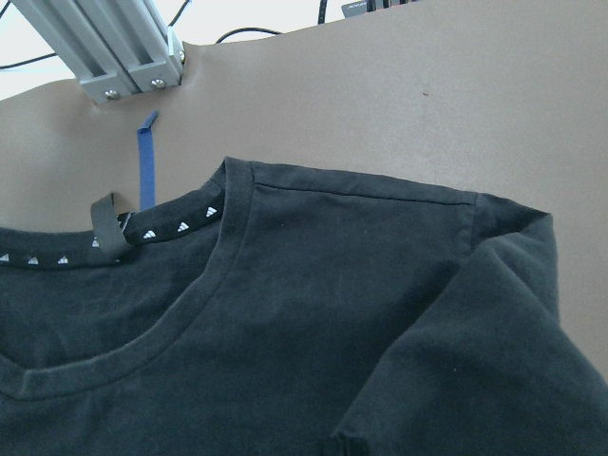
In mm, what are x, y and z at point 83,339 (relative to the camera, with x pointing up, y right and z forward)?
(-63, -124, 244)

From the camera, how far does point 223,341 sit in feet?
0.763

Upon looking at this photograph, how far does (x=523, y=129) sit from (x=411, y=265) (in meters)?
0.111

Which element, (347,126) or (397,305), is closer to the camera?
(397,305)

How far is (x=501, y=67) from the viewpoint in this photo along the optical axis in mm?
281

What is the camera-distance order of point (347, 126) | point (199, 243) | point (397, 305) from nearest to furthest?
point (397, 305)
point (199, 243)
point (347, 126)

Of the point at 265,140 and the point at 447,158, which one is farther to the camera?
the point at 265,140

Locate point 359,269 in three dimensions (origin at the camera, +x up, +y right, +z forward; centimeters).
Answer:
(-2.3, 3.0, 23.9)

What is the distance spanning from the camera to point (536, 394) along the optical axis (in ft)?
0.607

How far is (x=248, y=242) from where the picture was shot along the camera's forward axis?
0.252 metres

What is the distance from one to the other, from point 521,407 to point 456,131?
0.517 feet

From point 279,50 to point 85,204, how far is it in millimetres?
167

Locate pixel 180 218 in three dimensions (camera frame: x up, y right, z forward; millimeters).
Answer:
(5, -75, 265)

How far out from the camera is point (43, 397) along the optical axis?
0.232 metres

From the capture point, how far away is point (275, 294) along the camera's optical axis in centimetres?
24.0

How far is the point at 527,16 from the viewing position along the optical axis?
29.3 cm

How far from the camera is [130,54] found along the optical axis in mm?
275

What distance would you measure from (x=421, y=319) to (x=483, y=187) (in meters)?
0.091

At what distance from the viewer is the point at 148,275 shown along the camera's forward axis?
254 millimetres

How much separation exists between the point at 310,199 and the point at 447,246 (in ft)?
0.267

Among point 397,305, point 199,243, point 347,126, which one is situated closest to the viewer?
point 397,305

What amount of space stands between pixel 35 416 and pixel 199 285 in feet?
0.353

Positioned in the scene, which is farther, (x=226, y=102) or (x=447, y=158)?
(x=226, y=102)
